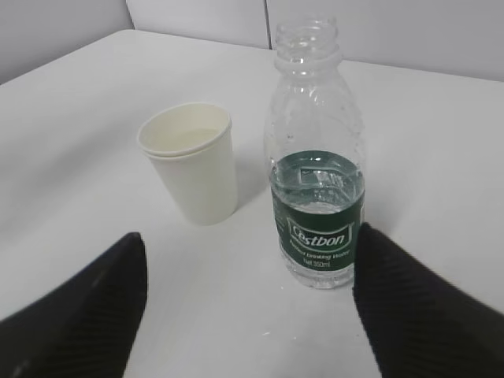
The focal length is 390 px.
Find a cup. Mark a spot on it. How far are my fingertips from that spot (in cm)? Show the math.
Where the fingertips would meet: at (249, 255), depth ≈ 12.1 cm
Cup: at (184, 141), depth ≈ 34.5 cm
Forward = object depth - fingertip depth = 34.5 - 12.1 = 22.4 cm
Right of the fingertips ≈ -6.0 cm
Down from the fingertips ≈ -5.5 cm
Straight-line distance = √(forward² + right² + down²) = √(22.4² + (-6.0)² + (-5.5)²) = 23.8 cm
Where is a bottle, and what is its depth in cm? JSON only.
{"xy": [313, 145], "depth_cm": 20.8}
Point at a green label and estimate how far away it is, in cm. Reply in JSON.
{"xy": [319, 242], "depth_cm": 23.3}
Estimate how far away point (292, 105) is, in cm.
19.9
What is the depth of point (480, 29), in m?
0.440
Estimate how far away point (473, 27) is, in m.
0.443
